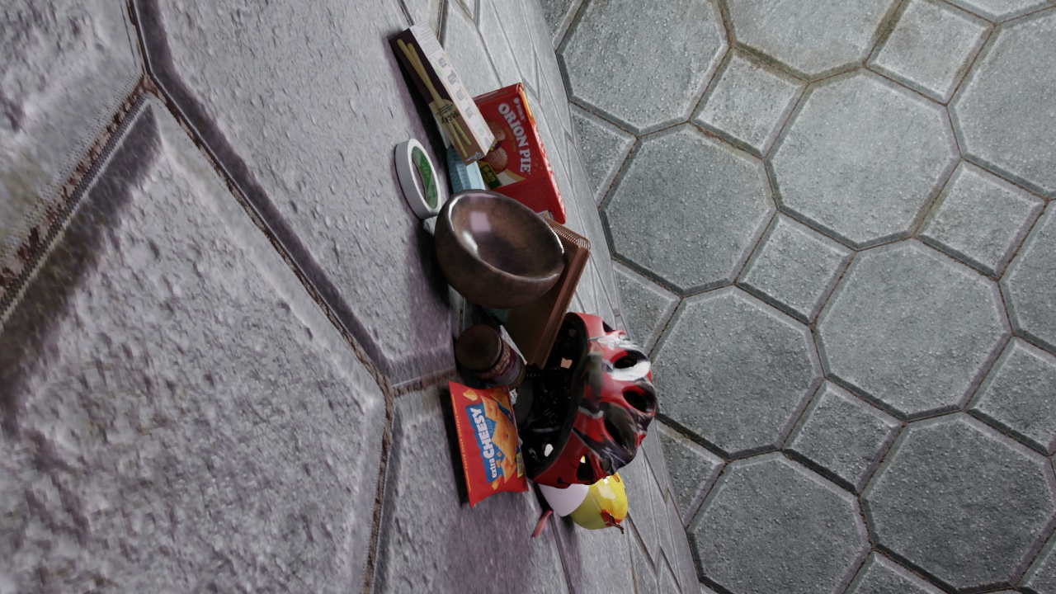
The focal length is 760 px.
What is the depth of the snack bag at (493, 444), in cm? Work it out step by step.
Endpoints: (450, 381), (473, 506)
Actual size ~ 14.2 cm
Apparent size = sqrt((473 - 450)**2 + (506 - 381)**2) = 127 px
Distance = focal length * actual size / apparent size = 760 * 14.2 / 127 = 85.0 cm
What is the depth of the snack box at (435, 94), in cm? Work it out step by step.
Endpoints: (407, 29), (482, 158)
Actual size ~ 20.3 cm
Apparent size = sqrt((482 - 407)**2 + (158 - 29)**2) = 149 px
Distance = focal length * actual size / apparent size = 760 * 20.3 / 149 = 103.5 cm
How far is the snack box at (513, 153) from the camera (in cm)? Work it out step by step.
Endpoints: (513, 84), (561, 223)
Actual size ~ 23.9 cm
Apparent size = sqrt((561 - 513)**2 + (223 - 84)**2) = 147 px
Distance = focal length * actual size / apparent size = 760 * 23.9 / 147 = 123.6 cm
